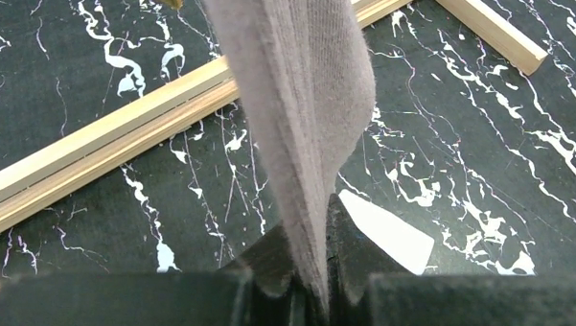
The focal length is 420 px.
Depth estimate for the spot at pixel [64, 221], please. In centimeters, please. 30.3
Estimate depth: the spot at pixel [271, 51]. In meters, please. 0.064
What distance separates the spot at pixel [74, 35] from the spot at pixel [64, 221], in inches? 6.9
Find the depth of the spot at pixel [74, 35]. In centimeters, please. 38.2
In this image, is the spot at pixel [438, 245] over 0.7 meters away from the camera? No.
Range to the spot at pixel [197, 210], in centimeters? 30.4
